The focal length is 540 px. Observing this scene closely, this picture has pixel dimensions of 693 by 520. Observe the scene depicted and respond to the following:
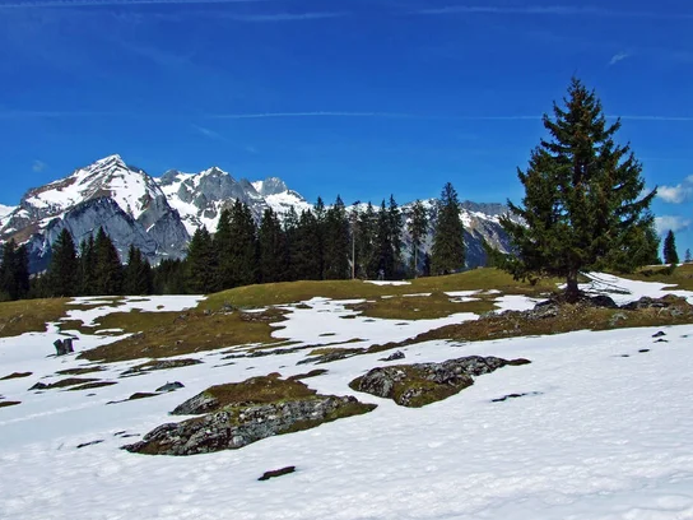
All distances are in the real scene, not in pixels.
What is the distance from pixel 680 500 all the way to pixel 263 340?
4402 centimetres

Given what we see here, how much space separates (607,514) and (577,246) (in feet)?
98.6

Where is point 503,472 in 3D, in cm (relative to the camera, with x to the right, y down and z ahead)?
(314, 423, 1068)

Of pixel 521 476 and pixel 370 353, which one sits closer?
pixel 521 476

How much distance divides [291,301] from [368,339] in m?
34.0

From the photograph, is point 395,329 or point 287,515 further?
point 395,329

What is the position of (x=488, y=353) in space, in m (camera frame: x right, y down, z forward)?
(6.99, 4.62, 26.34)

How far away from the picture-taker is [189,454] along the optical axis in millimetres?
15707

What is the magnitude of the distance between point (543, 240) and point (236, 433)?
26.7 meters

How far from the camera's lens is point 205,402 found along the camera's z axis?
20.4 meters

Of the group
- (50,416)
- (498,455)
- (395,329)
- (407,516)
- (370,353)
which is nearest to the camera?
(407,516)

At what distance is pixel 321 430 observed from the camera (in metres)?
16.5

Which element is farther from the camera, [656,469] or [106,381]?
[106,381]

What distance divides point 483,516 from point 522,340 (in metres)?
22.2

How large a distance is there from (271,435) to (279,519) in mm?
6802

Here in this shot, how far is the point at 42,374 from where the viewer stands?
44.0 metres

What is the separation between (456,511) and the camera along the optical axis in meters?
9.10

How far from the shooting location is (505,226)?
38465 millimetres

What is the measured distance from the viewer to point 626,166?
35920mm

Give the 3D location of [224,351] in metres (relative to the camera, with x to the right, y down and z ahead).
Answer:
(-10.22, 7.66, 45.17)

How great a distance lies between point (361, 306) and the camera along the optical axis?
6773 cm

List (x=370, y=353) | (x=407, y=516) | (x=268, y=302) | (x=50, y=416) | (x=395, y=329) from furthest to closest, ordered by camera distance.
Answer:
(x=268, y=302)
(x=395, y=329)
(x=370, y=353)
(x=50, y=416)
(x=407, y=516)

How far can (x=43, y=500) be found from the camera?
509 inches
